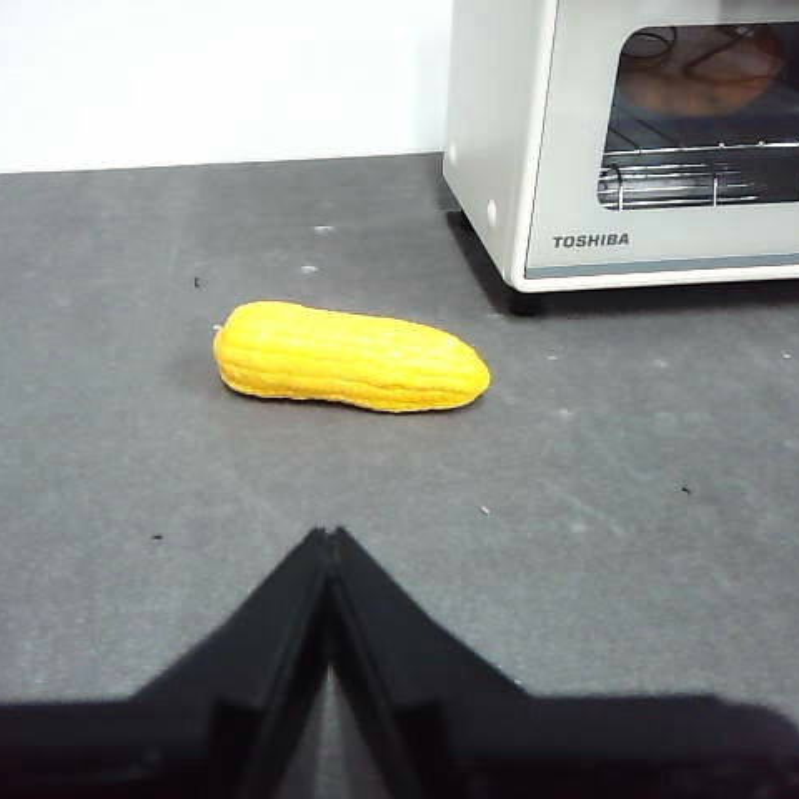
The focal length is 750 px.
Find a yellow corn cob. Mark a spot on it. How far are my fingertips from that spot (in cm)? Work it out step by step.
Where the fingertips would meet: at (333, 582), depth ≈ 12.3 cm
Yellow corn cob: at (290, 350), depth ≈ 35.6 cm
Ahead = object depth - fingertip depth = 35.6 - 12.3 = 23.3 cm
Right of the fingertips ≈ -1.8 cm
Down from the fingertips ≈ -5.3 cm
Distance = sqrt(ahead^2 + right^2 + down^2) = sqrt(23.3^2 + (-1.8)^2 + (-5.3)^2) = 24.0 cm
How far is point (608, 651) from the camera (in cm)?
24.9
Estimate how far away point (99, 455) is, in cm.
34.6
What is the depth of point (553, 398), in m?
0.374
